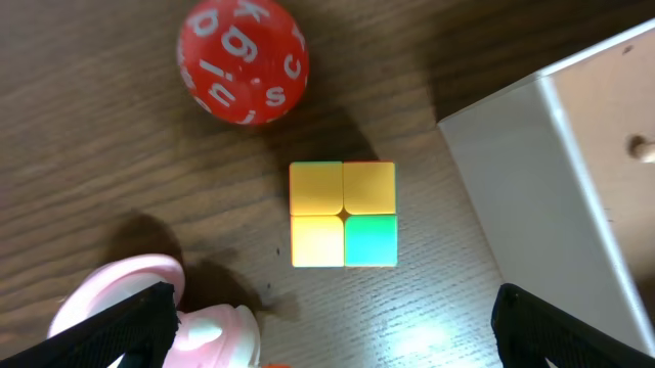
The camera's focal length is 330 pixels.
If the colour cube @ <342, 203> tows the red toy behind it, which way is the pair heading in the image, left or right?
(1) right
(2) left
1
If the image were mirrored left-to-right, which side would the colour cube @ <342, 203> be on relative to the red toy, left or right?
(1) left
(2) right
1
